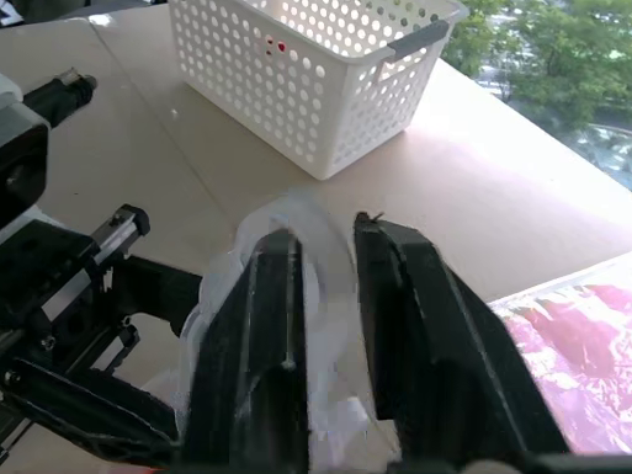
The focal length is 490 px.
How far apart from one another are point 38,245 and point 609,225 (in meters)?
0.484

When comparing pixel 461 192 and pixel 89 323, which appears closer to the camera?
pixel 89 323

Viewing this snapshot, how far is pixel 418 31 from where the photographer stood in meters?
0.383

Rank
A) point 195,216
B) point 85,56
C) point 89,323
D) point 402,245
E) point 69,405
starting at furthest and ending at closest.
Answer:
point 85,56
point 195,216
point 89,323
point 69,405
point 402,245

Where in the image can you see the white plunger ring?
(308, 222)

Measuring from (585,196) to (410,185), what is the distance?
0.182 metres

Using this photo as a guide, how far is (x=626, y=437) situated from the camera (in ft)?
1.050

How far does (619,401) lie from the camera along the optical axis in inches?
13.20

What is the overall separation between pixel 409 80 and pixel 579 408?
283 mm

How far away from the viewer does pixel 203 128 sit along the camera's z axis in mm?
469

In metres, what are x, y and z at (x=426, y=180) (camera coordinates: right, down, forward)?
(0.106, -0.055, 0.471)

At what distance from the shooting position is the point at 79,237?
0.539 feet

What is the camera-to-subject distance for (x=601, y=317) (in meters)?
0.379

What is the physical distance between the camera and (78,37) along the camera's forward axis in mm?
545

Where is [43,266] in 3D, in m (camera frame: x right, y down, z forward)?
(-0.088, 0.010, 0.151)

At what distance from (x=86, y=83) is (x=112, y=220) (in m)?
0.054

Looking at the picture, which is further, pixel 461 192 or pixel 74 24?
pixel 74 24

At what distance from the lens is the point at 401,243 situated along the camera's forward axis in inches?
3.23
